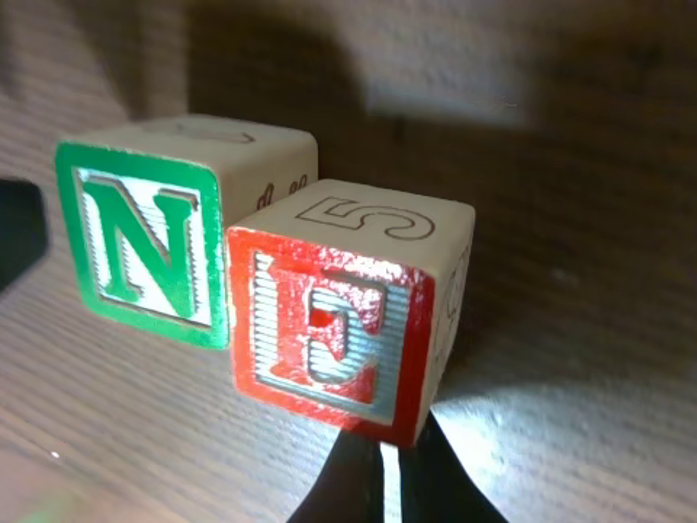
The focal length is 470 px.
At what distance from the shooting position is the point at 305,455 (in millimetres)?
121

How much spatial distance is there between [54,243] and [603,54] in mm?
132

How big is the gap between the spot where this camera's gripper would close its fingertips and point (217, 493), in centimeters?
7.3

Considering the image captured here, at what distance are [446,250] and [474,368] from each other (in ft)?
0.13

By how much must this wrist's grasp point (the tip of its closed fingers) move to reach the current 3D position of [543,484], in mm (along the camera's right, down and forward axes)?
(36, 13, 2)

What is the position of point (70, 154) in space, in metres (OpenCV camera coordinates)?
(-0.040, -0.016, 0.070)

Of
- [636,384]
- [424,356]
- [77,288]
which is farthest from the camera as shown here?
[77,288]

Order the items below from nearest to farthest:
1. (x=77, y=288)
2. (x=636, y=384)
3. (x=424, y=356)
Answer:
(x=424, y=356) → (x=636, y=384) → (x=77, y=288)

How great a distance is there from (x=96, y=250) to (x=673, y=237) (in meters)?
0.09

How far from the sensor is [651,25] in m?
0.06

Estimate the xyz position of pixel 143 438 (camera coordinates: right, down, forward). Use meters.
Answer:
(-0.062, 0.053, 0.145)

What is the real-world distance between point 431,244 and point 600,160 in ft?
0.10

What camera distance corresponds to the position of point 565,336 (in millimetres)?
83

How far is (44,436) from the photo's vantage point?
167mm

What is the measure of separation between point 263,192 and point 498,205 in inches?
1.54

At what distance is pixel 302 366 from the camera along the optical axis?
0.07m

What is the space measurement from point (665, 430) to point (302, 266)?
0.242ft

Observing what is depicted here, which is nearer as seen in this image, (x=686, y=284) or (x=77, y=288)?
(x=686, y=284)

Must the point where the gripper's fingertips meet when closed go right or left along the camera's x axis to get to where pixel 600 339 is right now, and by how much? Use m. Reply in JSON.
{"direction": "right", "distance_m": 0.039}

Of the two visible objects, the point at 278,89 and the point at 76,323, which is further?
the point at 76,323

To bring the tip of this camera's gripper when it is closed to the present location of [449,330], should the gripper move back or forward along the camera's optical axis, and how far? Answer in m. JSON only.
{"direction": "back", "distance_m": 0.020}

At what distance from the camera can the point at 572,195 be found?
7.4cm

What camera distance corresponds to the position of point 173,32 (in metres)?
0.09

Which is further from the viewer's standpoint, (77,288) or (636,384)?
(77,288)

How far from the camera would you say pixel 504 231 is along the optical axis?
8.0 centimetres

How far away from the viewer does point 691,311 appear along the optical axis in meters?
0.07

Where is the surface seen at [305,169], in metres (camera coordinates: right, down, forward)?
(-0.007, -0.016, 0.083)
